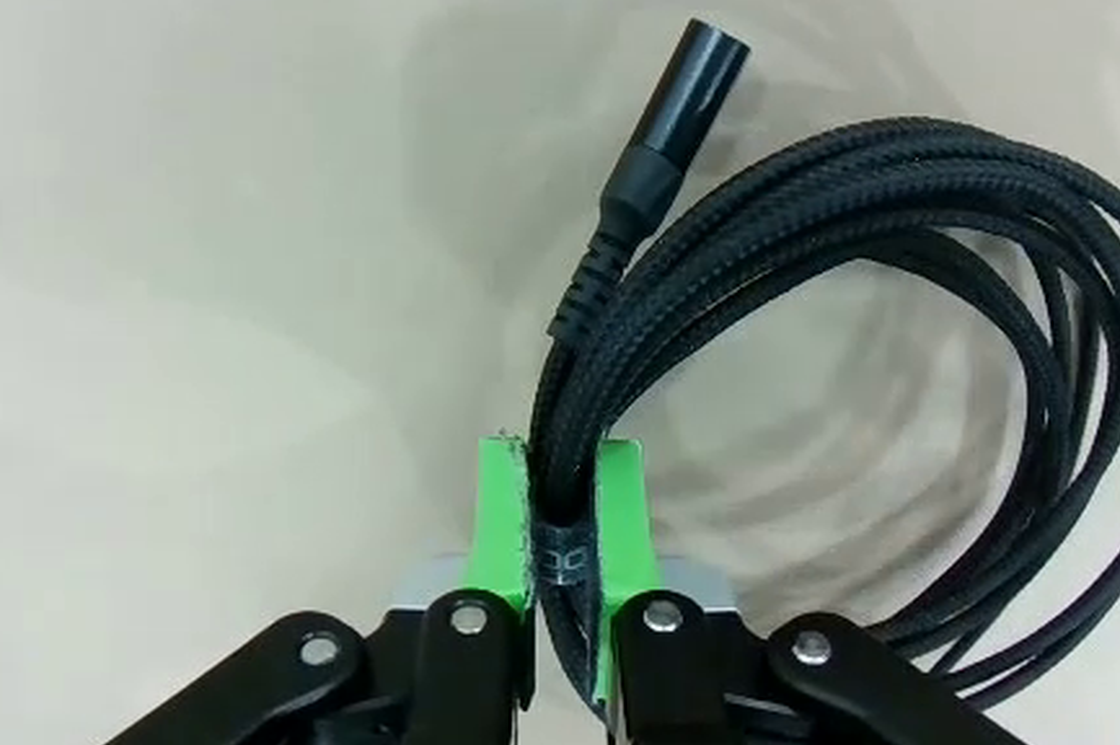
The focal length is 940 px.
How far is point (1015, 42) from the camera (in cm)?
16.2
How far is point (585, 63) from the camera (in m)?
0.160
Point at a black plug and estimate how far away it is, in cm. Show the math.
Location: (707, 63)
Endpoints: (561, 343), (721, 33)
Size in the image = √((721 - 561)² + (343 - 33)²) = 349 px
Physical size ≈ 5.1 cm
Distance = focal length × physical size / size in the image = 940 × 5.1 / 349 = 13.7 cm
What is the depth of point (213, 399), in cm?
17.7
